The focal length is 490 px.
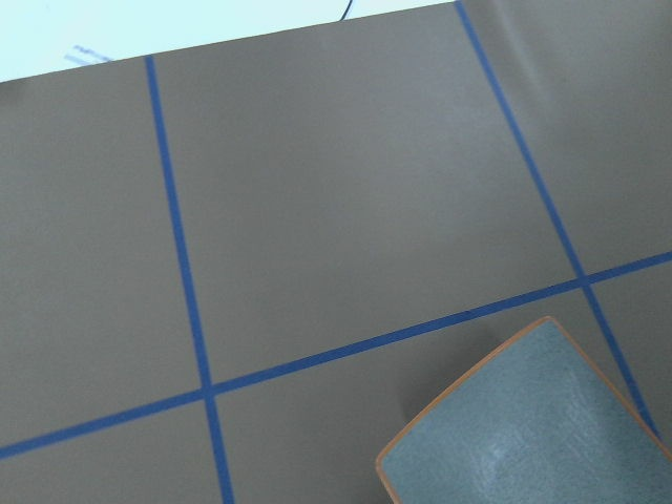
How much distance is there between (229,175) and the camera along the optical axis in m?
0.54

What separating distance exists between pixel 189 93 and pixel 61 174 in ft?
0.55

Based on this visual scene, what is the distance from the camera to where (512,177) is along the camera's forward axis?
56.1 centimetres

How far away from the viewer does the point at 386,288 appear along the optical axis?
0.51m

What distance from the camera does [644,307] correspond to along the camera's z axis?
0.52 m

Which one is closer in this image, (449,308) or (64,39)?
(449,308)

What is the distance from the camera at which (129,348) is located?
46.8 centimetres

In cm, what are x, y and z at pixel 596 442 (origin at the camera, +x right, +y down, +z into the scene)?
(22.4, 16.2, 41.6)

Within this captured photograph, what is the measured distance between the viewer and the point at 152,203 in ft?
1.71

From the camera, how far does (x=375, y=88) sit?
58.9cm

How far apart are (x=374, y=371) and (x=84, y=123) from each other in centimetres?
41.9

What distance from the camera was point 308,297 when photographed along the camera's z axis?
49.7cm

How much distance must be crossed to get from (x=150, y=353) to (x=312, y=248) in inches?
7.46

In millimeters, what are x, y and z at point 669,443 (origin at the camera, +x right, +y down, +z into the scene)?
(324, 184, 470)

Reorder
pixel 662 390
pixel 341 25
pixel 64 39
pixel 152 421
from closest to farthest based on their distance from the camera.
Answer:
pixel 152 421, pixel 662 390, pixel 341 25, pixel 64 39

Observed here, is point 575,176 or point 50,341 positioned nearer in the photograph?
point 50,341

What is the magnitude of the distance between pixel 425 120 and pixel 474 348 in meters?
0.27

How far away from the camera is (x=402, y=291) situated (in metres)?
0.51

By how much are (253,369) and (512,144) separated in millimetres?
390

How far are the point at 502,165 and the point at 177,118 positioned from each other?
1.238 feet

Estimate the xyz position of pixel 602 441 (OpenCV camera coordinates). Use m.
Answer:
(0.228, 0.161, 0.417)

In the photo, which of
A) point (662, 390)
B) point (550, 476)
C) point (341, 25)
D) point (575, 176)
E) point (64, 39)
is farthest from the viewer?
point (64, 39)

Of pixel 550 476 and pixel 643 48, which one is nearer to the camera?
pixel 550 476
